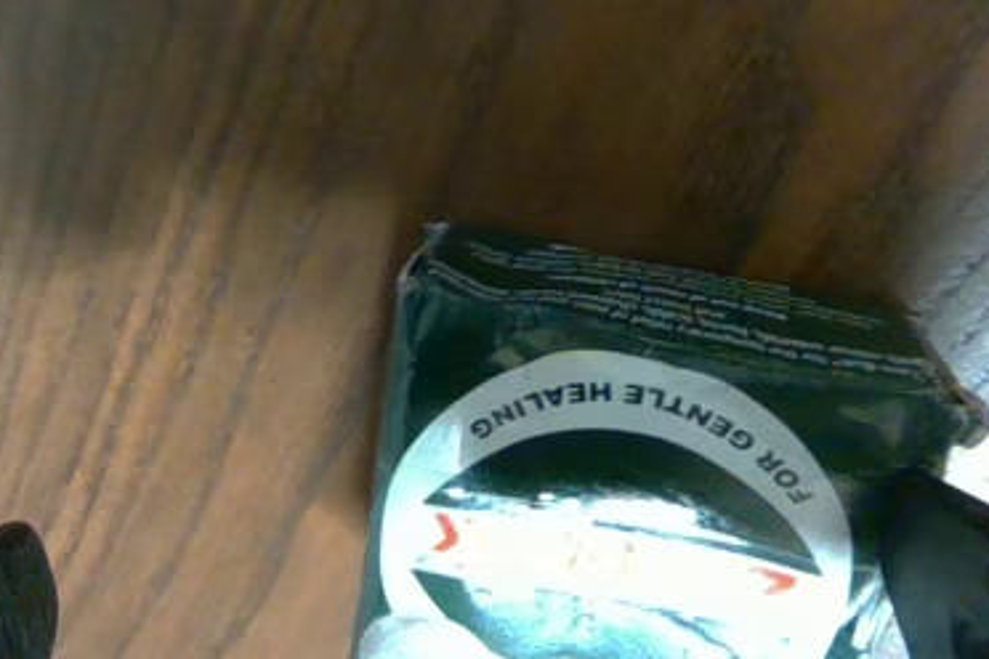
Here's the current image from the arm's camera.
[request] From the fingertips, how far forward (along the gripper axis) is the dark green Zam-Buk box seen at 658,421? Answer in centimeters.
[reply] 0.8 cm
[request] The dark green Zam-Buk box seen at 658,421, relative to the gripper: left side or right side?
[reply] right
